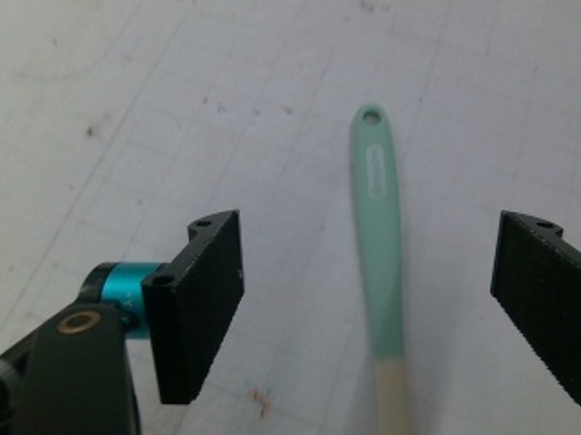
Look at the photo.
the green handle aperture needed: 0.016 meters.
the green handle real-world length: 0.105 meters.
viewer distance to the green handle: 0.163 meters.
